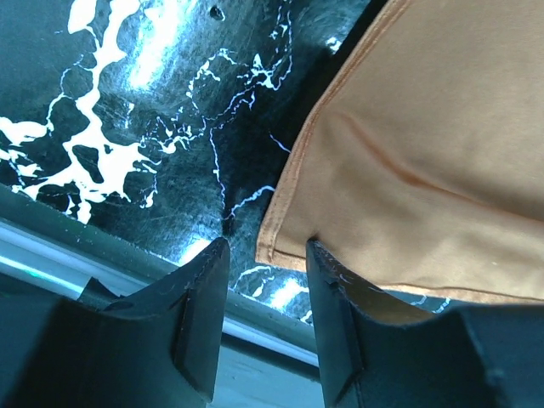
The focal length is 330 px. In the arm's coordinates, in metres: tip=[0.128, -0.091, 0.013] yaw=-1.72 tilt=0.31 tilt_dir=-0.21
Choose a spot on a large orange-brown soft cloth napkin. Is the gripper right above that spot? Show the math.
Large orange-brown soft cloth napkin: pixel (414, 169)
Spot straight below the gripper: (268, 239)
Offset right in the picture ≈ 0.061 m
Offset up in the picture ≈ 0.037 m
Picture right, in the arm's axes = (cos(yaw), sin(yaw)) = (cos(-1.72), sin(-1.72)) = (-0.149, -0.989)
Picture up, in the arm's axes = (-sin(yaw), cos(yaw)) = (0.989, -0.149)
Move = offset right × picture right + offset up × picture up = 0.061 × (-0.149, -0.989) + 0.037 × (0.989, -0.149) = (0.028, -0.066) m
New position = tip + move = (0.128, -0.091) + (0.028, -0.066) = (0.156, -0.157) m
Length of the move = √(0.028² + (-0.066)²) = 0.072 m
Lined up (within 0.02 m)? 0.072 ≥ 0.02, so no
